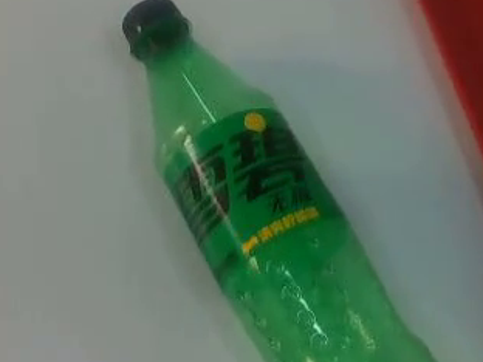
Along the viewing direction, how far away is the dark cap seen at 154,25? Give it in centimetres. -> roughly 44.7 cm
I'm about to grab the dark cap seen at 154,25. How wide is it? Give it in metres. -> roughly 0.029 m
